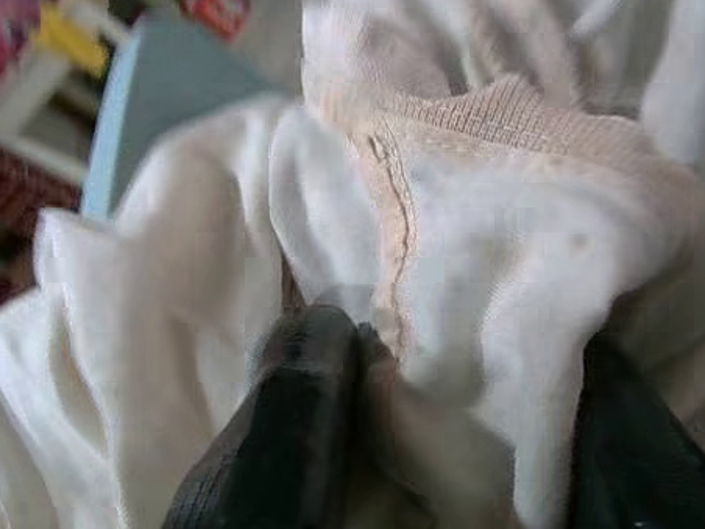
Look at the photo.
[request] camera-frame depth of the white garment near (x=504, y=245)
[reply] The white garment near (x=504, y=245) sits about 77 millimeters away.
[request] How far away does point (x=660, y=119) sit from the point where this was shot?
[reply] 87 millimeters.
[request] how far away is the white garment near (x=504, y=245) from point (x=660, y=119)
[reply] That's roughly 32 millimeters.
